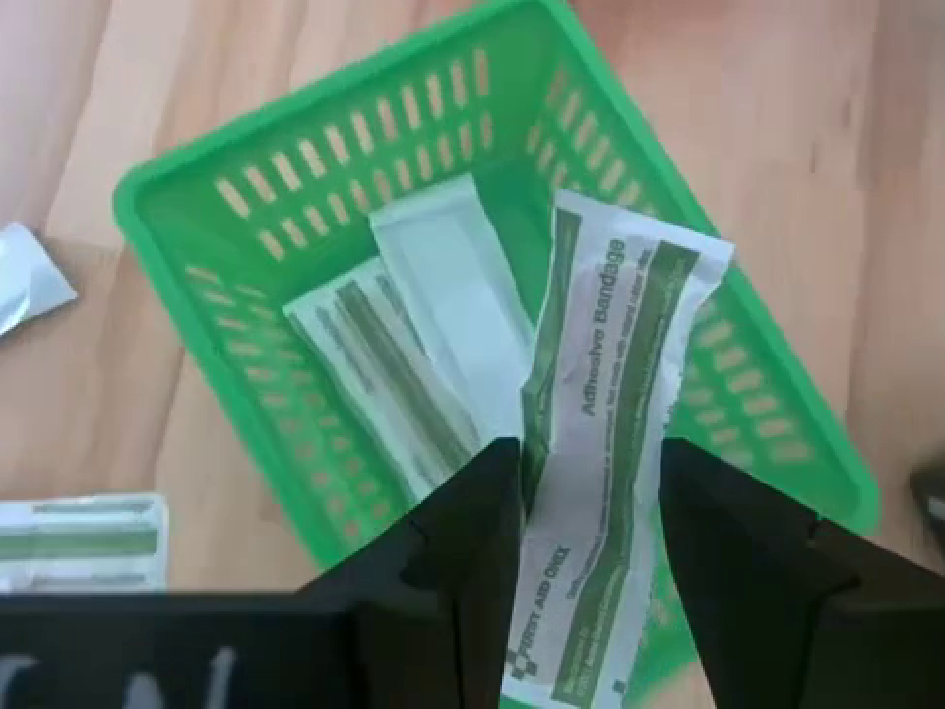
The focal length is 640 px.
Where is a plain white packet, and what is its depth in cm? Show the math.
Pixel: (441, 253)
Opposite edges: (420, 334), (516, 292)
Span in the image = √((516 - 420)² + (334 - 292)²) = 105 px
True span ≈ 3.1 cm
Depth = focal length · true span / span in the image = 640 · 3.1 / 105 = 18.9 cm
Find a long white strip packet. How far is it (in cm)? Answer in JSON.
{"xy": [638, 268], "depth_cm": 10.3}
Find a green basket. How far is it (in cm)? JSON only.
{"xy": [489, 99], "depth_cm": 17.3}
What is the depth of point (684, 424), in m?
0.196
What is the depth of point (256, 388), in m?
0.138
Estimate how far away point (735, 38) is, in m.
0.221
